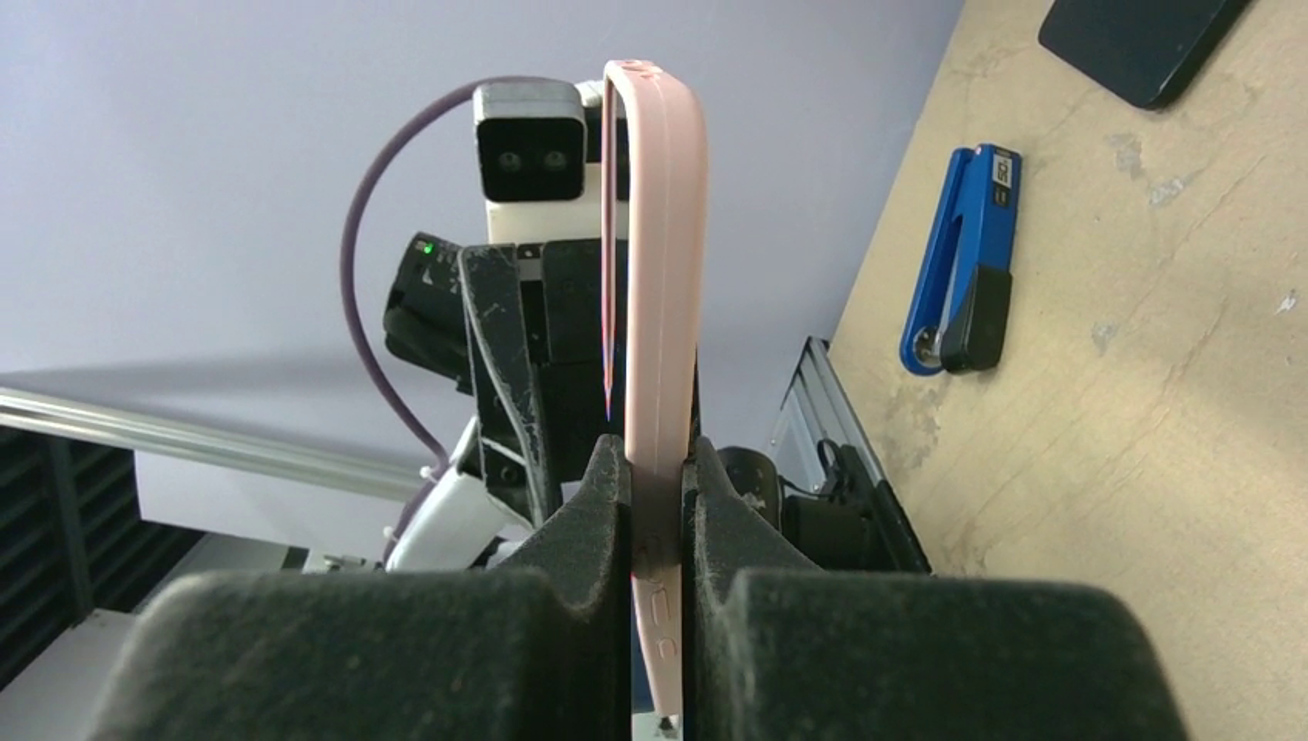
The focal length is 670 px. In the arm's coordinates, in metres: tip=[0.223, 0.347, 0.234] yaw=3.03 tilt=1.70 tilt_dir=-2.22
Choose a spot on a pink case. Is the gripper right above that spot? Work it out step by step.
Pink case: pixel (654, 264)
Going straight down, the gripper lands: right of the picture
Offset right in the picture ≈ 0.047 m, after correcting for the viewing angle (in raw pixels, the point is left of the landing spot)
Offset up in the picture ≈ -0.038 m
Picture right, in the arm's axes = (cos(yaw), sin(yaw)) = (cos(3.03), sin(3.03)) = (-0.994, 0.111)
Picture up, in the arm's axes = (-sin(yaw), cos(yaw)) = (-0.111, -0.994)
Move = offset right × picture right + offset up × picture up = 0.047 × (-0.994, 0.111) + (-0.038) × (-0.111, -0.994) = (-0.043, 0.043) m
Goal = tip + move = (0.223, 0.347) + (-0.043, 0.043) = (0.180, 0.390) m
Length of the move = √((-0.043)² + 0.043²) = 0.061 m
Lined up (within 0.02 m)? 0.061 ≥ 0.02, so no
